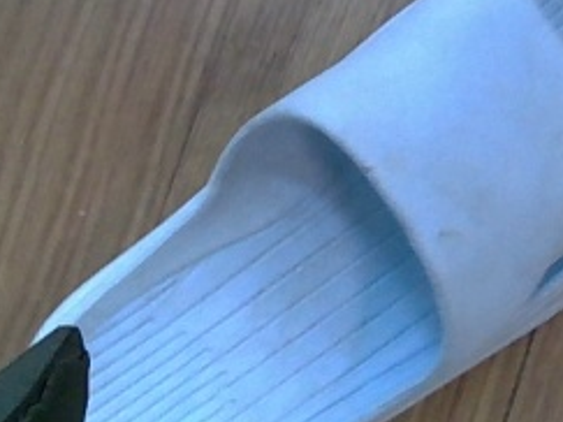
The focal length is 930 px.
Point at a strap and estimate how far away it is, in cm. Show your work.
Position in the image: (443, 147)
Opposite edges: (369, 40), (543, 277)
Apparent span = √((543 - 369)² + (277 - 40)²) = 294 px
Actual span ≈ 8.0 cm
Distance from the camera = focal length · actual span / apparent span = 930 · 8.0 / 294 = 25.3 cm
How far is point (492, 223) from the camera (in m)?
0.24
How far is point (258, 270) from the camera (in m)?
0.28
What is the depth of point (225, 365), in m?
0.27
